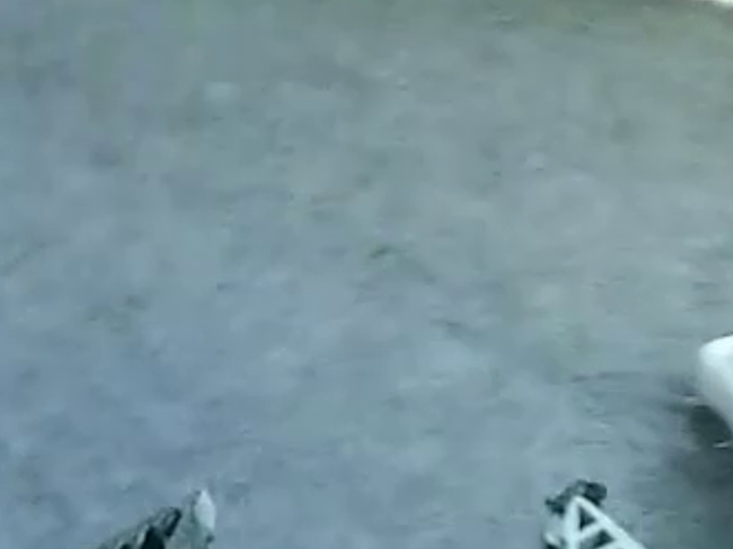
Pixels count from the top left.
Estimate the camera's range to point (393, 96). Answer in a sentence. Point (393, 96) is at a depth of 42.9cm.
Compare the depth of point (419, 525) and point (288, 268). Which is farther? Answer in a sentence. Of the two, point (419, 525) and point (288, 268), the farther is point (288, 268).
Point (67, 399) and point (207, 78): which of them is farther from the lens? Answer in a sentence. Of point (67, 399) and point (207, 78), the one farther from the camera is point (207, 78).
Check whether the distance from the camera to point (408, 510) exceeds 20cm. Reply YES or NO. YES
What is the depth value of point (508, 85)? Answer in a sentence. From where the picture was taken, point (508, 85) is about 42.4cm away.
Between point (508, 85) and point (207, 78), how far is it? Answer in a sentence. In the real scene, point (207, 78) and point (508, 85) are separated by 13.0cm, point to point.
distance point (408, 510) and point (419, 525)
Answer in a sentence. The distance separating point (408, 510) and point (419, 525) is roughly 0.6cm.
